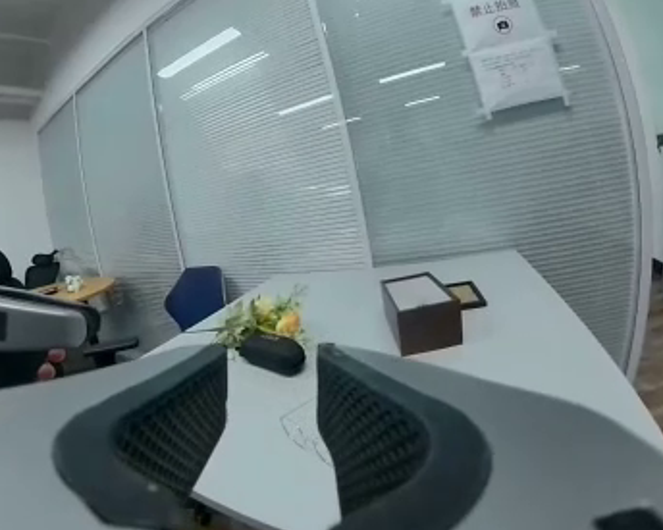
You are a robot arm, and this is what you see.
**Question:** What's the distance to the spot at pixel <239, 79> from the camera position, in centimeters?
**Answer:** 117.8 centimeters

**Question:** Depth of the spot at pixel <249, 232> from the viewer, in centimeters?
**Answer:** 139.4 centimeters

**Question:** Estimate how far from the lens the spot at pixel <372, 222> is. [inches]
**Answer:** 47.1 inches

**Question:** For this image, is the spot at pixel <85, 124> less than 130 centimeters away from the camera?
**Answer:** nope

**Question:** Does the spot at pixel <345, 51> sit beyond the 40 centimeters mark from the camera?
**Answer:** yep

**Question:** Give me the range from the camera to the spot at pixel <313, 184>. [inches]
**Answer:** 48.2 inches

